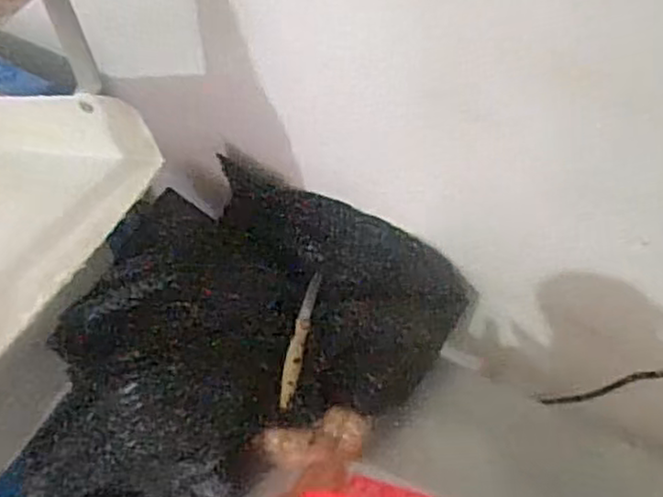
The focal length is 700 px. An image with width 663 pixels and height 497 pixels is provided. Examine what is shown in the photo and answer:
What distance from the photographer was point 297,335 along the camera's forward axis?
0.724m

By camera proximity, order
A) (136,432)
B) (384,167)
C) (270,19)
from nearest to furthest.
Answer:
(270,19), (384,167), (136,432)

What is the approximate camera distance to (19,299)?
467 mm

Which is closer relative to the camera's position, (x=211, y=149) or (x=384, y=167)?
(x=384, y=167)

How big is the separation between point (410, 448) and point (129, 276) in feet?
1.153

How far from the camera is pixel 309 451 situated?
2.303 feet

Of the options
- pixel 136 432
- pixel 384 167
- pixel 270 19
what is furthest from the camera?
pixel 136 432

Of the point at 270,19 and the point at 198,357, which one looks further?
the point at 198,357

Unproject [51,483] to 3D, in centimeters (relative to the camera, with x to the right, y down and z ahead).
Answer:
(-28.9, 24.3, 71.8)

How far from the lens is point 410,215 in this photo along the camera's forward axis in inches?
25.90

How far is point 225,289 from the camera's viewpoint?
0.738 m

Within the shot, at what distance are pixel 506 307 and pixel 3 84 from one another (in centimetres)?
55.2

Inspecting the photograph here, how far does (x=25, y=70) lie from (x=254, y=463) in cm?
46.2

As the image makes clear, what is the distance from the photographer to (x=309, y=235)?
2.435 ft

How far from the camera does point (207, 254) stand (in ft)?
2.467

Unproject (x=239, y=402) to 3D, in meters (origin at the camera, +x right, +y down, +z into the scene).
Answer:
(-0.093, 0.155, 0.705)

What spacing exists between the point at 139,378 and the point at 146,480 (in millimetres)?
100

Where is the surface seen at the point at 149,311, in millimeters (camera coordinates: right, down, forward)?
(-192, 67, 737)

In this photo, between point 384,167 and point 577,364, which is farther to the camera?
point 577,364

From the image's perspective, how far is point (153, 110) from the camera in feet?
2.373

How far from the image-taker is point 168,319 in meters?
0.733

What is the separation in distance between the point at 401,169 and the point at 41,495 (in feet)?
1.636

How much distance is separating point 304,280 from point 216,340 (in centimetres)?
11.1
